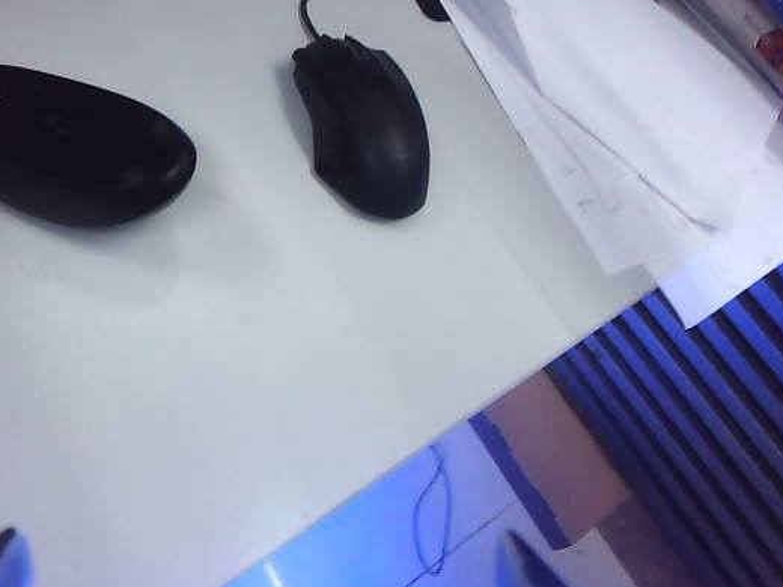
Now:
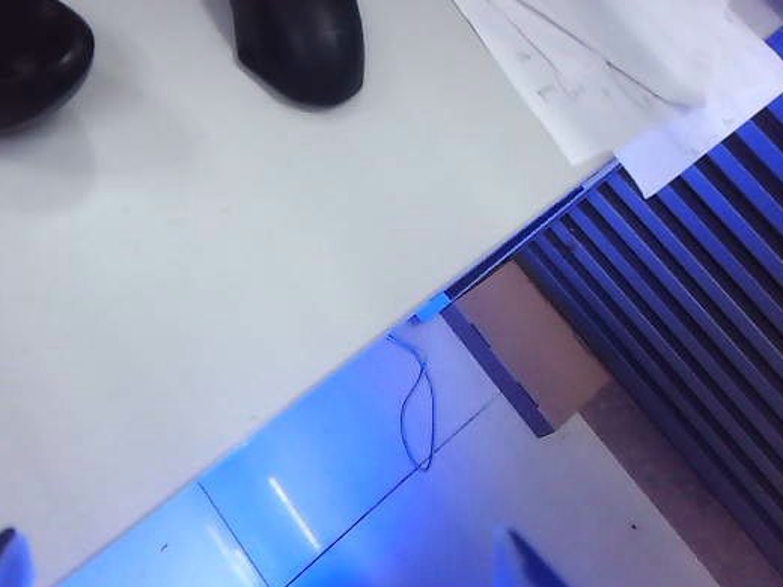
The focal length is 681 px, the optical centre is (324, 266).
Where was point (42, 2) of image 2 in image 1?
[158, 122]
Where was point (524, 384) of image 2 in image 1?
[543, 492]
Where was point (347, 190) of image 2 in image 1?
[405, 301]
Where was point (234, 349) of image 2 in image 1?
[292, 448]
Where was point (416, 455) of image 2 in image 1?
[427, 557]
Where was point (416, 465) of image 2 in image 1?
[426, 568]
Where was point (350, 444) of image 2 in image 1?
[361, 538]
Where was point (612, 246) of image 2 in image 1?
[639, 359]
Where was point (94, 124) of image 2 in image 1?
[182, 223]
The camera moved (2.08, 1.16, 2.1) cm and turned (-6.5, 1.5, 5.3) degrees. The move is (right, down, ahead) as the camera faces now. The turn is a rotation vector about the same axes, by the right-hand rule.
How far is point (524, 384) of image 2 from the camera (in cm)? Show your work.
In image 1: (543, 492)
Lens distortion: small
Without the rotation = (543, 492) rotated by (6.5, -1.5, -5.3) degrees = (533, 388)
Disparity in x = 533 − 524 = 9 px, too small to triangulate
Depth ≈ 119.4 cm
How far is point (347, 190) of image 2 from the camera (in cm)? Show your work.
In image 1: (405, 301)
Lens distortion: small
Without the rotation = (405, 301) rotated by (6.5, -1.5, -5.3) degrees = (386, 217)
Disparity in x = 386 − 347 = 39 px
Pixels from centre = 386 − 324 = 62 px
Depth = (focal length × move right − pixels from centre × move ahead) ÷ disparity = (681 × 2.08 − 62 × 2.1) ÷ 39 = (1416.48 − 130.2) ÷ 39 = 1286.28 ÷ 39 = 33.0 cm
